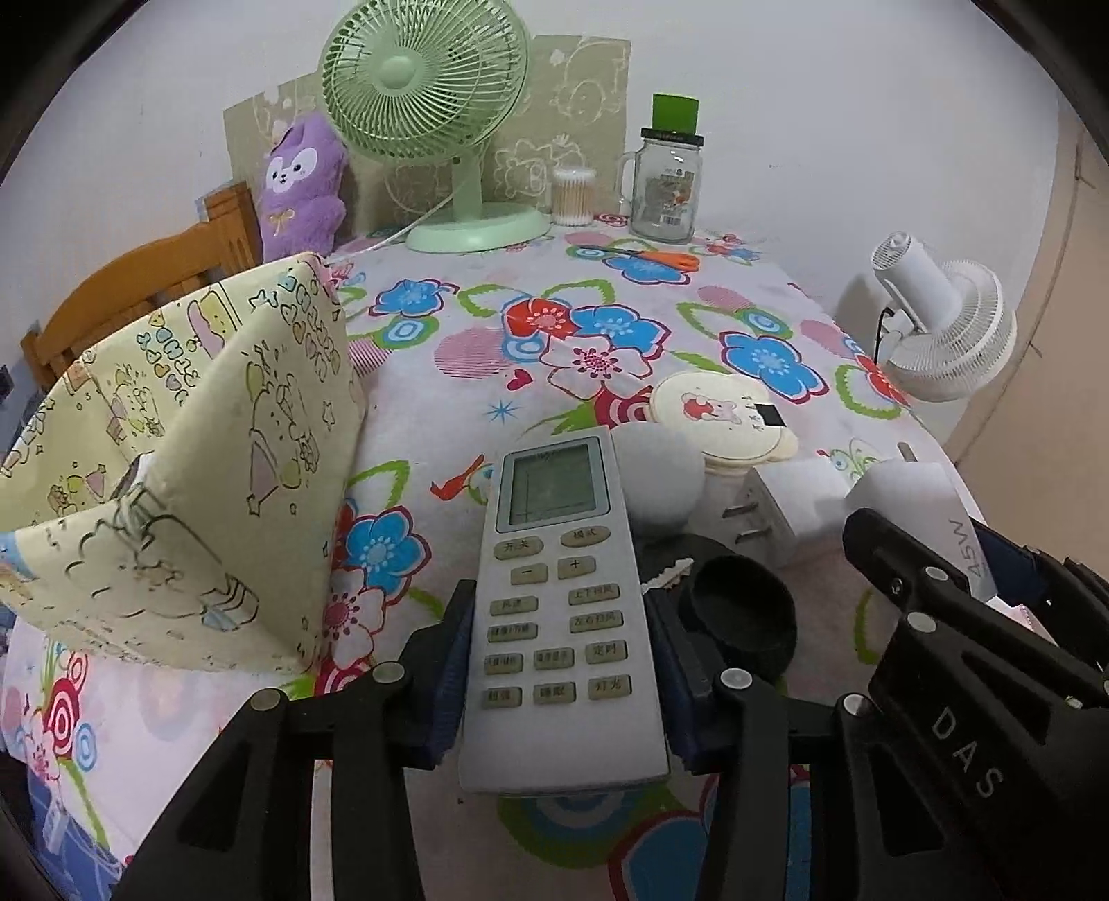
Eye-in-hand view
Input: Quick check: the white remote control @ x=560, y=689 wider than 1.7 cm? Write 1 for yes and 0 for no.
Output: 1
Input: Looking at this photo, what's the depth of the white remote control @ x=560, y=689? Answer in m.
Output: about 0.083 m
